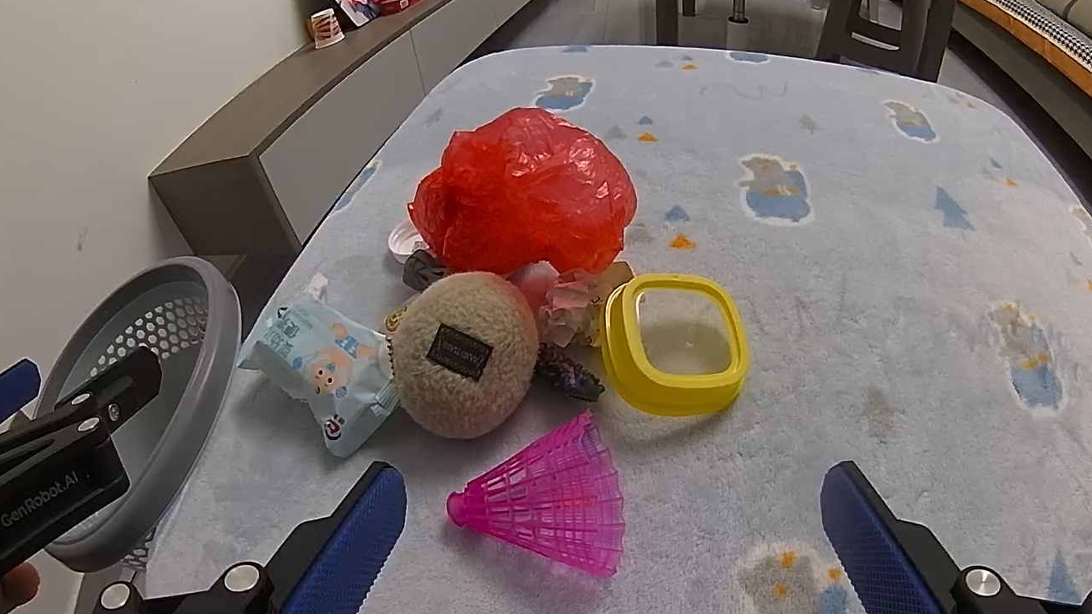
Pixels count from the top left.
Prompt: Which side of the photo, bottom or top, should a crop start from so that the pink shuttlecock disappears before the yellow lid?
Response: bottom

Prompt: If the light blue fluffy cover at 907,268 were shoved to the left across the picture, would it head toward the edge or the middle?
Response: the middle

Prompt: If we want the pink shuttlecock and the wet wipes pack less likely to touch, which way should the wet wipes pack be nudged sideways in the picture, left or right?
Response: left

